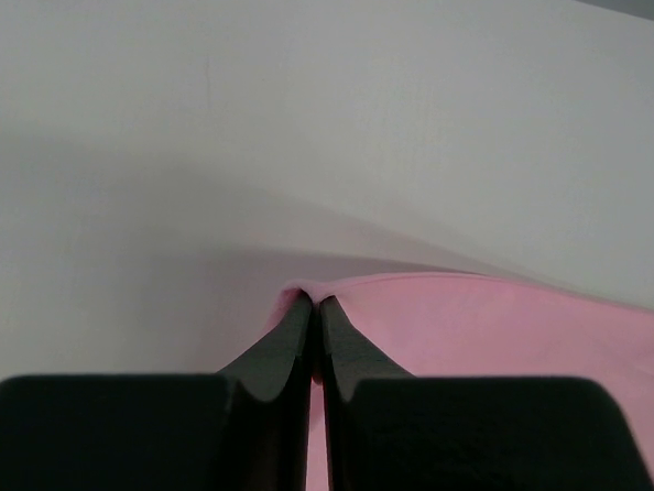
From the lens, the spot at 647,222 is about twenty-five centimetres away.
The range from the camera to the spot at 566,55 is twenty-six centimetres.
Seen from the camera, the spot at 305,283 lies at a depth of twenty-two centimetres.
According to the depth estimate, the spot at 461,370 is twenty-two centimetres from the camera.
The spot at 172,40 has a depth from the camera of twenty-three centimetres.
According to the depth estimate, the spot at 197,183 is twenty-two centimetres from the camera.
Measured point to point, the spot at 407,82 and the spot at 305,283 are thirteen centimetres apart.
